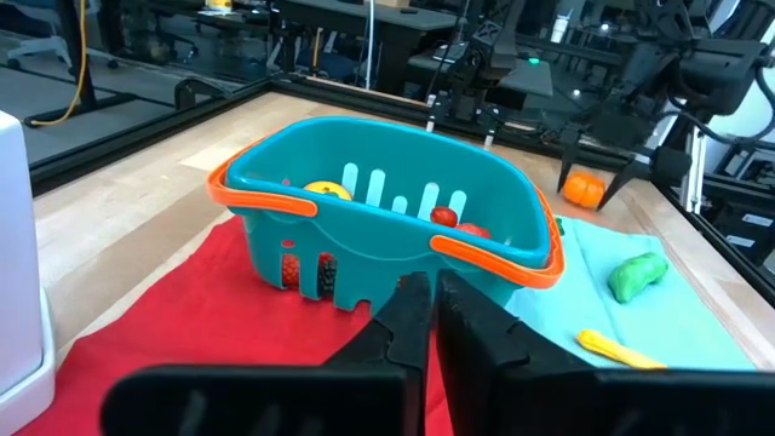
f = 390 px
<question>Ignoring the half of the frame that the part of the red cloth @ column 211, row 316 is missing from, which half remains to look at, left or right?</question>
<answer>left</answer>
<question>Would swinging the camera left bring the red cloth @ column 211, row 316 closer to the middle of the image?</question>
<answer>yes</answer>
